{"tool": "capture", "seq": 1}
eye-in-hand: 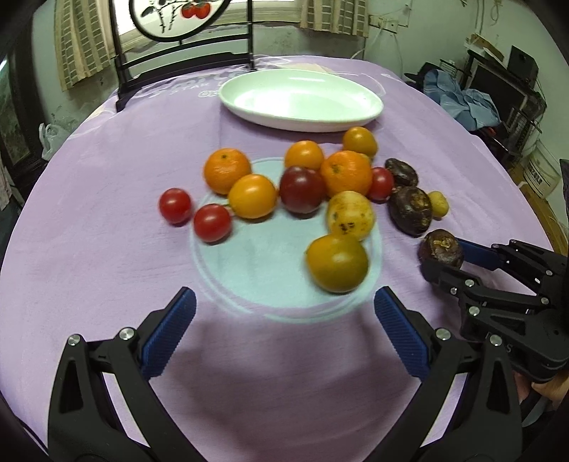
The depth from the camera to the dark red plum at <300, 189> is 16 cm.
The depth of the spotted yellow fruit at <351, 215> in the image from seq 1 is 15 cm.
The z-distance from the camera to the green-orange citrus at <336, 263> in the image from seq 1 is 12 cm.
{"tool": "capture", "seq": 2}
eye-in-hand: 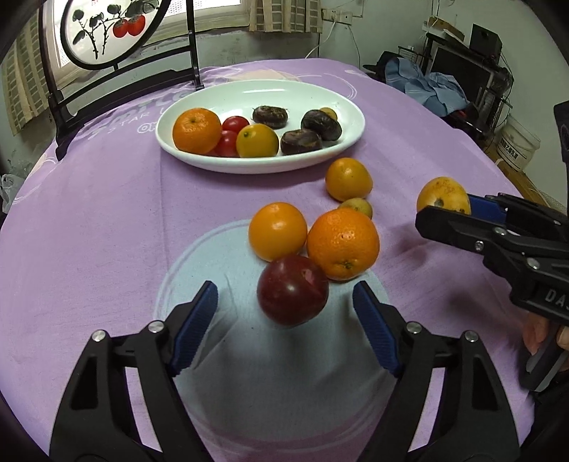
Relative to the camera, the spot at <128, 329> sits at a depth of 11 cm.
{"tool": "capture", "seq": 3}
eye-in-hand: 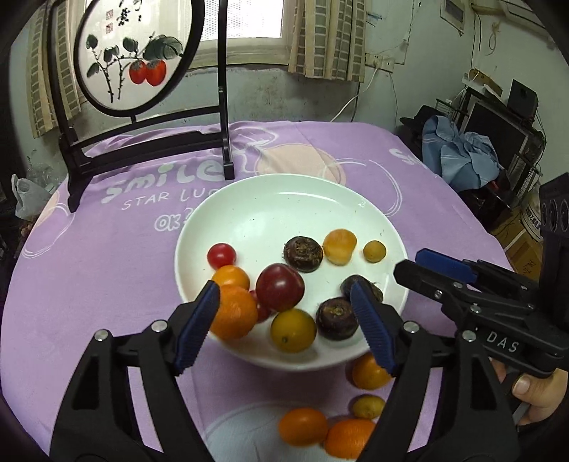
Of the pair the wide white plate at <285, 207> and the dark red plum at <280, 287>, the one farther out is the wide white plate.
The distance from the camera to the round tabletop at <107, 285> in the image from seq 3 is 19 cm.
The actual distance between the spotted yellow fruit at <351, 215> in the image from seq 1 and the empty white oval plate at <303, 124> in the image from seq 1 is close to 13 cm.
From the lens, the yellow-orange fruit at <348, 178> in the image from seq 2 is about 16 cm away.
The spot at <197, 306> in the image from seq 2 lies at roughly 9 cm from the camera.
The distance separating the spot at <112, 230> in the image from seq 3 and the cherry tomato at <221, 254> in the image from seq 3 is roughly 20 cm.
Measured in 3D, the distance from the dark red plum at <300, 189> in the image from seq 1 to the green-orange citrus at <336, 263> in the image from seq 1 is 6 cm.
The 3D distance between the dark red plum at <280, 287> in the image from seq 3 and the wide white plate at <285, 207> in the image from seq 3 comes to 16 cm.
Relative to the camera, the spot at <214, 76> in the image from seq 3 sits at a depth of 75 cm.
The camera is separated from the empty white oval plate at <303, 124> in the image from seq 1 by 22 cm.
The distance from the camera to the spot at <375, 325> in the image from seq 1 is 13 cm.
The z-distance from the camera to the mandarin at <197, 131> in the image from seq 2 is 16 cm.
